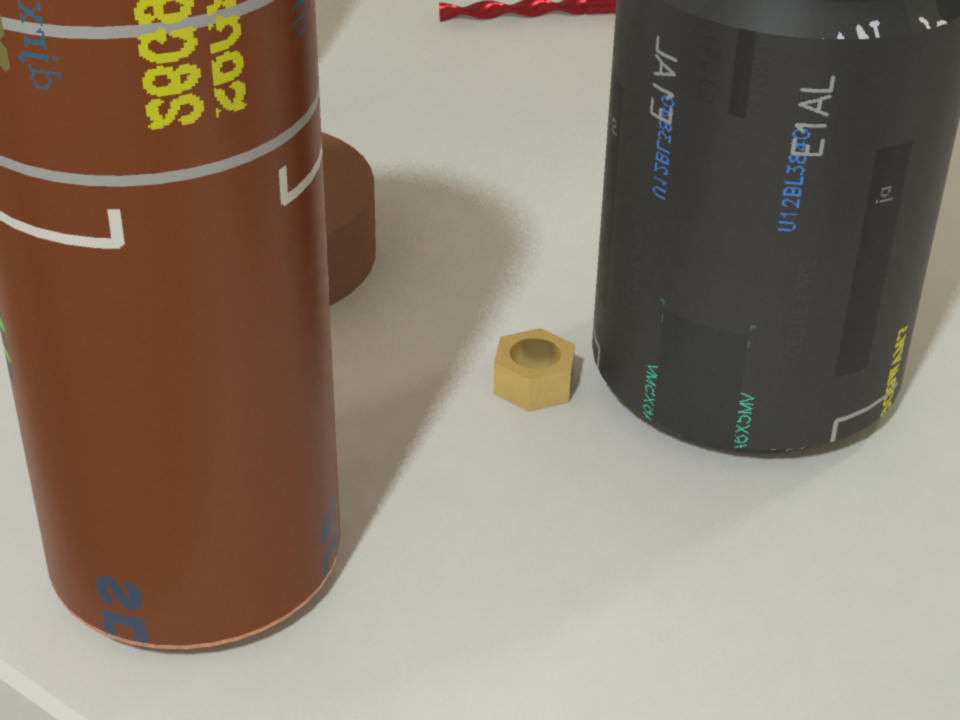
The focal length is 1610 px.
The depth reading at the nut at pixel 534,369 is 0.333 m.
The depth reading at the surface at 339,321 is 0.360 m.
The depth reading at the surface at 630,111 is 0.295 m.
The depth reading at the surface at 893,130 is 0.278 m.
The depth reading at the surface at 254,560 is 0.268 m.
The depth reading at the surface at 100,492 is 0.255 m.
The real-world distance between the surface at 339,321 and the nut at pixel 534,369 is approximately 0.052 m.
